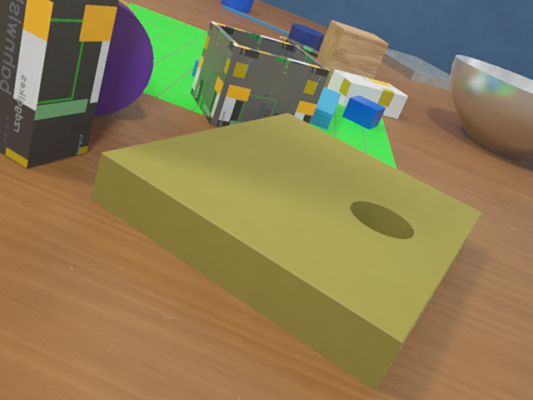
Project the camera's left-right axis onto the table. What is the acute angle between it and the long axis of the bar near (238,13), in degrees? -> 21
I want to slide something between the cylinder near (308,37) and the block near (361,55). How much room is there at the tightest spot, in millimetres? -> 155
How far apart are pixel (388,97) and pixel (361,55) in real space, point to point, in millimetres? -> 58
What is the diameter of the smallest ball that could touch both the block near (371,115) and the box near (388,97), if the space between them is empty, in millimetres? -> 15
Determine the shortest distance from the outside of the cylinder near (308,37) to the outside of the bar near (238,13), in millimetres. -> 7
